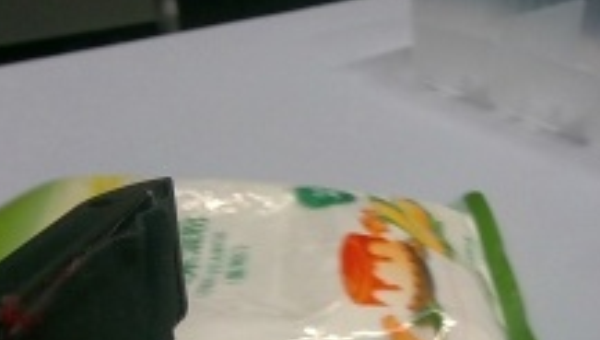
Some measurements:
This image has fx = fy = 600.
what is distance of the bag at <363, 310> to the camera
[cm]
19.1 cm
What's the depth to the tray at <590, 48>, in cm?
46.6 cm
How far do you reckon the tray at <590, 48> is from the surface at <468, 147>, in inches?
7.2 in
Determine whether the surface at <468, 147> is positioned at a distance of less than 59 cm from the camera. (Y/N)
Y
